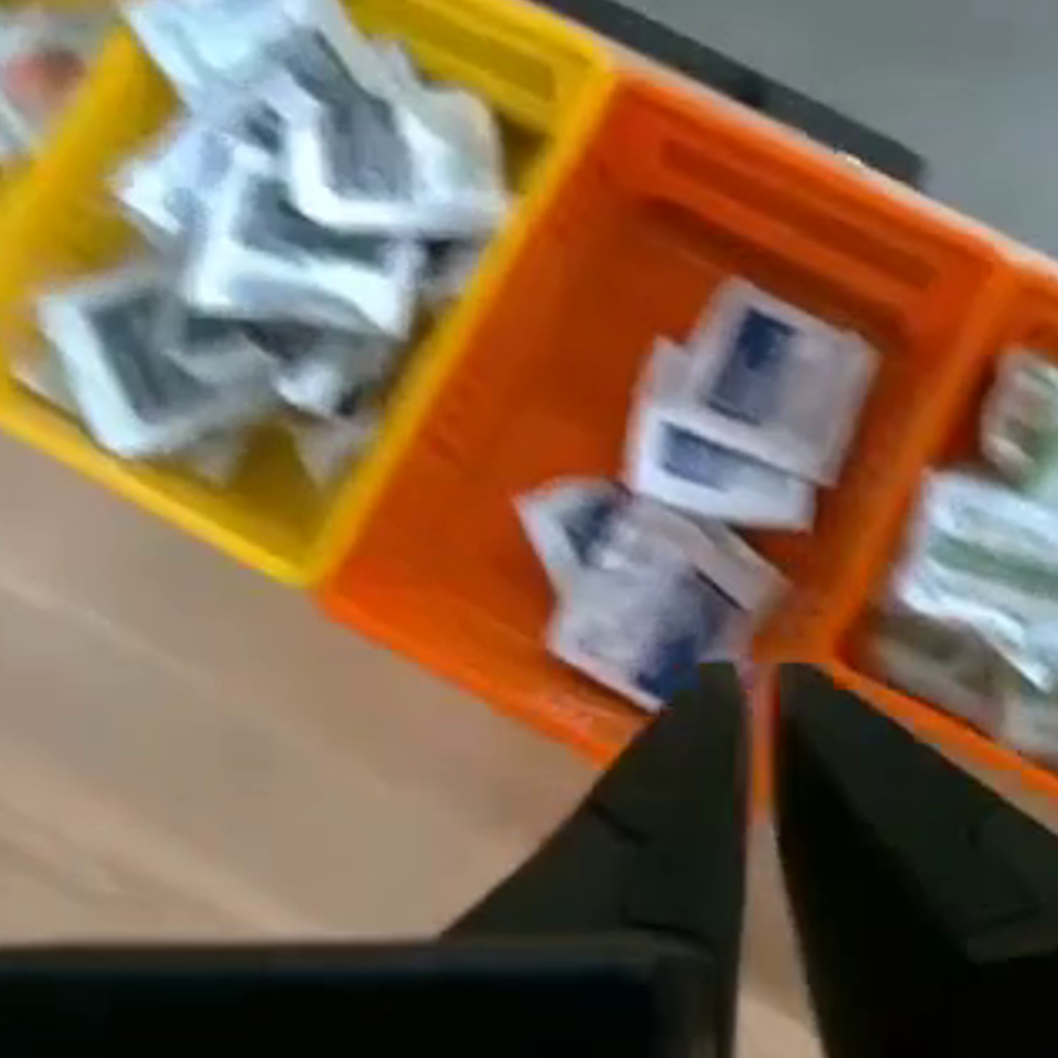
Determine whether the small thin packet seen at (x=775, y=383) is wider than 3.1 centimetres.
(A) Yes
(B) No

(A)

